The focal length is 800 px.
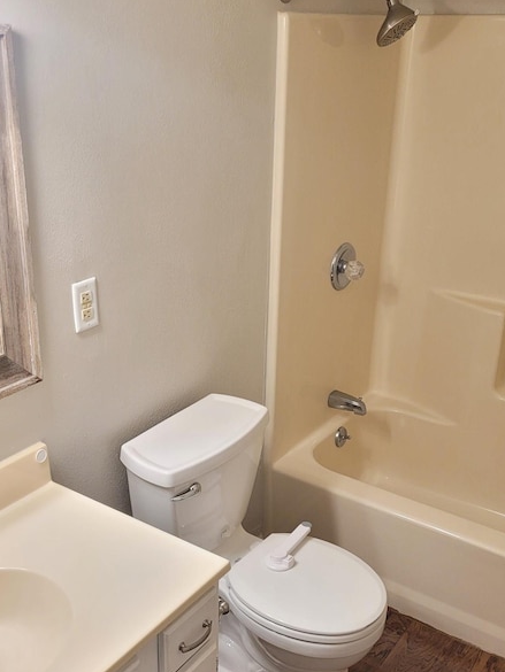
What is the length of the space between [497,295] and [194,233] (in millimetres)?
1231

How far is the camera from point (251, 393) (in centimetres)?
237

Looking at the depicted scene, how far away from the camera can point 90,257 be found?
5.57 feet

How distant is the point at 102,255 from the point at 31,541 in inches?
24.3

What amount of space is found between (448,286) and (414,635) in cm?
117

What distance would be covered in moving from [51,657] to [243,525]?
119 cm

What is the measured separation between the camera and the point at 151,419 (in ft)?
6.57

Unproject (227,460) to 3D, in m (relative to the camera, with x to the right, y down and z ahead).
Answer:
(-0.06, 0.29, 1.89)

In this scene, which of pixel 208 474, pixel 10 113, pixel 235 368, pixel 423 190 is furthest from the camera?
pixel 423 190

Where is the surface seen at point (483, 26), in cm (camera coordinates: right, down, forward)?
(70, -94, 254)

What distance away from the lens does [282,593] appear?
1.90 m

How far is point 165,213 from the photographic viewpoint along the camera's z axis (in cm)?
187

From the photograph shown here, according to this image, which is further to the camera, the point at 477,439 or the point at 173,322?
the point at 477,439

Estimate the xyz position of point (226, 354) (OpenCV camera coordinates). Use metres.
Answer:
(-0.07, 0.05, 2.21)

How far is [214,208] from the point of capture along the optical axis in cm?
202

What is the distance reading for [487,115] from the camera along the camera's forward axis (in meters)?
2.61

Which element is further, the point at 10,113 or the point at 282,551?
the point at 282,551

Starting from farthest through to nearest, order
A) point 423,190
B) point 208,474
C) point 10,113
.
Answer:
1. point 423,190
2. point 208,474
3. point 10,113

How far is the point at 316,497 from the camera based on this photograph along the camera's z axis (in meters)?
2.44

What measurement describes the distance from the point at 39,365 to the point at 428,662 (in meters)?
1.43

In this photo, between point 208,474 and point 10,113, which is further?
point 208,474

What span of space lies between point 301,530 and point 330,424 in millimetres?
701

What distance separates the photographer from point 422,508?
7.76ft
